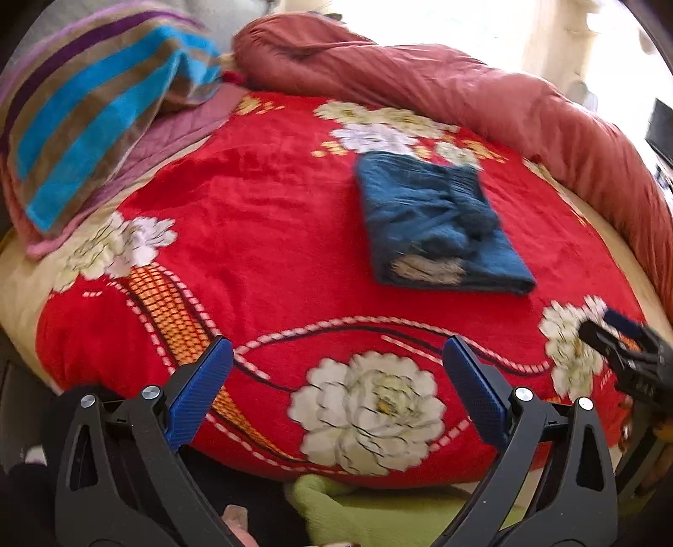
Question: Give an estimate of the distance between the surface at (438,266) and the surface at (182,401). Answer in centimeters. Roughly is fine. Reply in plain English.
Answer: Measured in 3D, the distance from the surface at (438,266) to the surface at (182,401) is 20 cm.

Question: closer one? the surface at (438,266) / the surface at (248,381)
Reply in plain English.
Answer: In this photo, of the surface at (438,266) and the surface at (248,381), the one closer to the camera is the surface at (248,381).

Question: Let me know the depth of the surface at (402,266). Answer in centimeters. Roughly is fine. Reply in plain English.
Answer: The surface at (402,266) sits 20 cm from the camera.

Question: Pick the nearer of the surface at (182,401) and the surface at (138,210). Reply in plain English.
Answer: Between the surface at (182,401) and the surface at (138,210), the one more in the foreground is the surface at (182,401).

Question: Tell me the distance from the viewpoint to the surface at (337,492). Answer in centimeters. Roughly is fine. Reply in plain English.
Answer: The image puts the surface at (337,492) at a depth of 12 cm.

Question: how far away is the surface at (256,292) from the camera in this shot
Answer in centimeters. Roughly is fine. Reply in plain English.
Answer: The distance between the lens and the surface at (256,292) is 19 cm.

